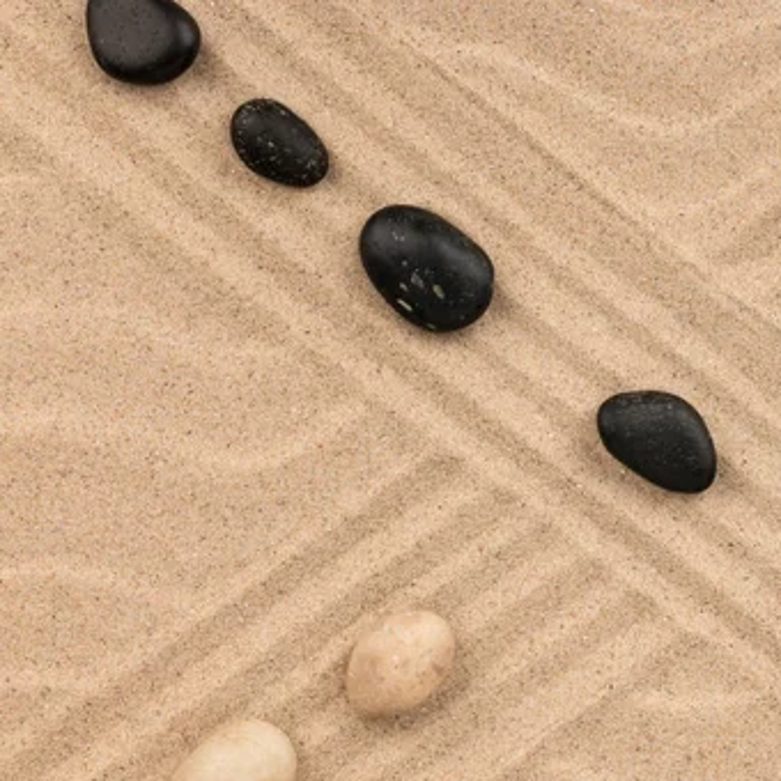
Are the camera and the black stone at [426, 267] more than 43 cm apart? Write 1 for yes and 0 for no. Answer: 1
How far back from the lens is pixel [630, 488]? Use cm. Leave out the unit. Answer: 59.6
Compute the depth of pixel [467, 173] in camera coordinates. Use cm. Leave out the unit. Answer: 60.4
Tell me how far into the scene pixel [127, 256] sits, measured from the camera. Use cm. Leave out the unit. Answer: 59.1
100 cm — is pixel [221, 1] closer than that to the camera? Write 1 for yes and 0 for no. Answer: 1
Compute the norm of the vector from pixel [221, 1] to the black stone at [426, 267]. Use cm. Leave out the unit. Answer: 9.3
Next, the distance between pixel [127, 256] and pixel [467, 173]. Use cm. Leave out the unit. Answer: 9.2
